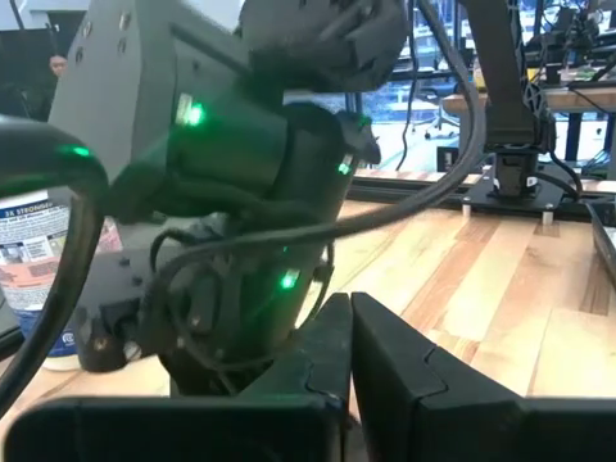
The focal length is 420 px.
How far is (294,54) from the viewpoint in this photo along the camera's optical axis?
0.149 meters

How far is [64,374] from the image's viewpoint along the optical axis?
1.286ft

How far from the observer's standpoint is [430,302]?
1.395 feet

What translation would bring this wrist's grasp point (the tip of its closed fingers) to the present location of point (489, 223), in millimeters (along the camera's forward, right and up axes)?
(472, 245, 30)

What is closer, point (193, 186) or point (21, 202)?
point (193, 186)

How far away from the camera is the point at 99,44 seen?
0.449 feet

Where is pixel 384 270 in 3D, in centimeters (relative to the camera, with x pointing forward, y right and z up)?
(49.9, 9.2, -4.7)

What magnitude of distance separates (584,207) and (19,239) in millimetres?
635

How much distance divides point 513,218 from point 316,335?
589 millimetres

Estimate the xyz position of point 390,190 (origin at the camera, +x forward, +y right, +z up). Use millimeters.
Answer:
(721, 144, 70)

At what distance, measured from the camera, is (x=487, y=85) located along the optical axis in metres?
0.487

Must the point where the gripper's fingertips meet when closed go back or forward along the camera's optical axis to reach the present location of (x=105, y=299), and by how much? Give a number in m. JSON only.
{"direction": "forward", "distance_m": 0.050}

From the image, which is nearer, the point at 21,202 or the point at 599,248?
the point at 21,202

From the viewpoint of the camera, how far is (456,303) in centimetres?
41.7

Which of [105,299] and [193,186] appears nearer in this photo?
[193,186]

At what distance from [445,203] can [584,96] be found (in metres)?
1.350

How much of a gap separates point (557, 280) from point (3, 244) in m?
0.521

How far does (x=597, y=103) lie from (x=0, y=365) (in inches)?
76.34

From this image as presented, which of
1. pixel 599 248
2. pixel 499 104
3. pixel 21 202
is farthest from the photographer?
pixel 499 104

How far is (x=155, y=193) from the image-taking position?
127 millimetres

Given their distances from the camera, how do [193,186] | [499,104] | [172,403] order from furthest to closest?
1. [499,104]
2. [193,186]
3. [172,403]

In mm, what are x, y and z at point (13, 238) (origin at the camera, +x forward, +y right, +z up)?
(339, -239, -6)

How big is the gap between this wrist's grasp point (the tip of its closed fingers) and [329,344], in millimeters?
37

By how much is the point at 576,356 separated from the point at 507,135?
310mm

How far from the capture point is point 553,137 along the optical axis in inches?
21.99

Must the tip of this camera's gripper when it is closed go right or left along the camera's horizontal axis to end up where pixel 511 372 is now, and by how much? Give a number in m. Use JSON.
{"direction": "right", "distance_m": 0.147}

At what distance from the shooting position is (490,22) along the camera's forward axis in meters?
0.416
